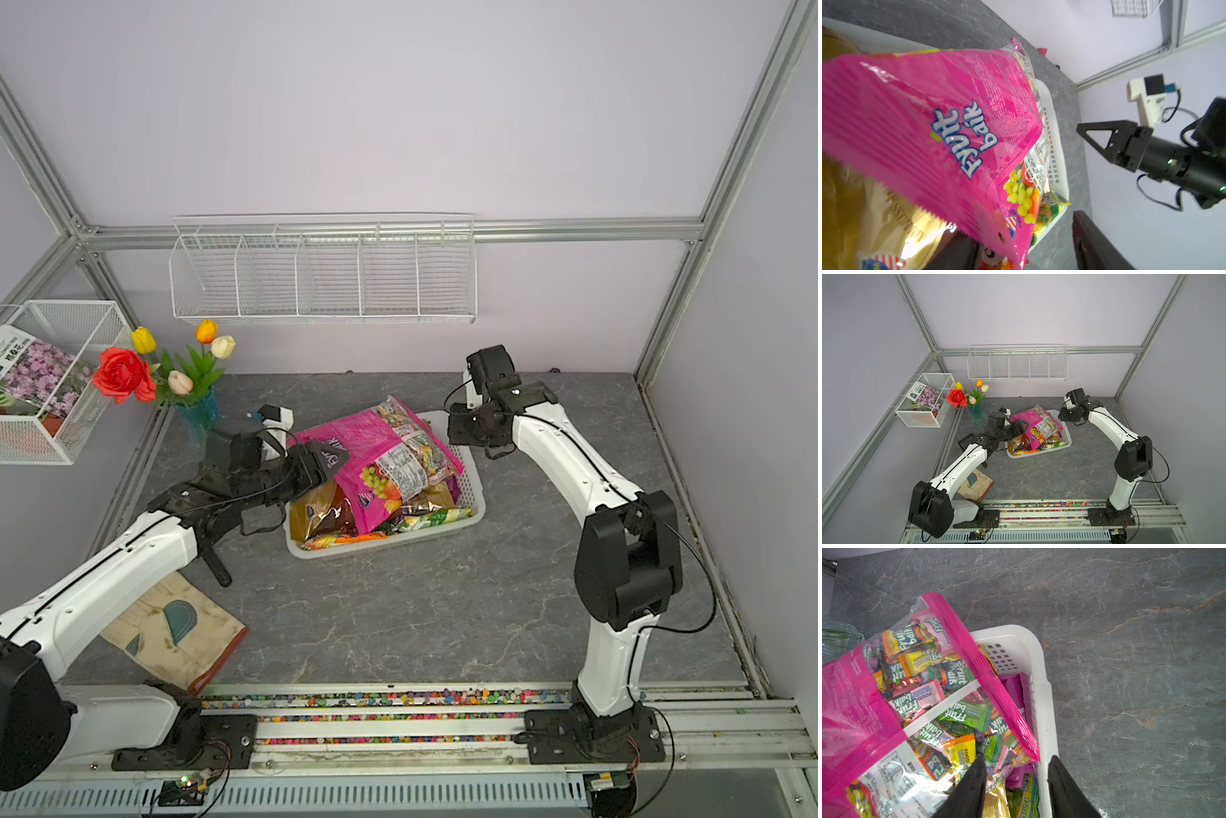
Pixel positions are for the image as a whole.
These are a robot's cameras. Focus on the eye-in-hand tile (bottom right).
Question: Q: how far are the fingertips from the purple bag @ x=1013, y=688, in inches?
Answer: 4.0 inches.

